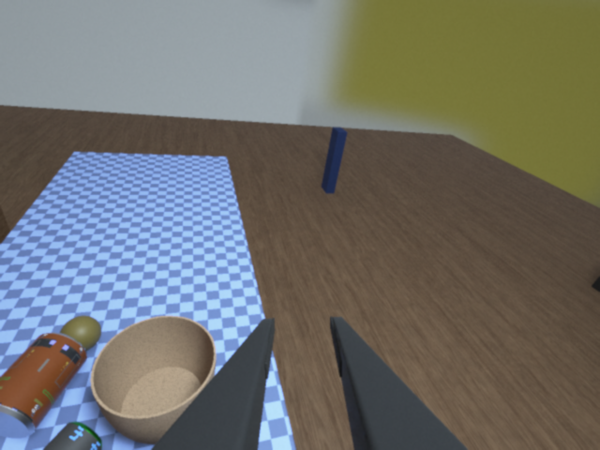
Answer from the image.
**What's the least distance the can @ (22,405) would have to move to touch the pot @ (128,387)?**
approximately 59 mm

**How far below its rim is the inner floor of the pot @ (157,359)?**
approximately 95 mm

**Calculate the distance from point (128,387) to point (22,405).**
approximately 121 mm

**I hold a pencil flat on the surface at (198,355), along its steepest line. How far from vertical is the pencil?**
approximately 12°

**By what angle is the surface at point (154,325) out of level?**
approximately 88°

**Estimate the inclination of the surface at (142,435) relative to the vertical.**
approximately 9°

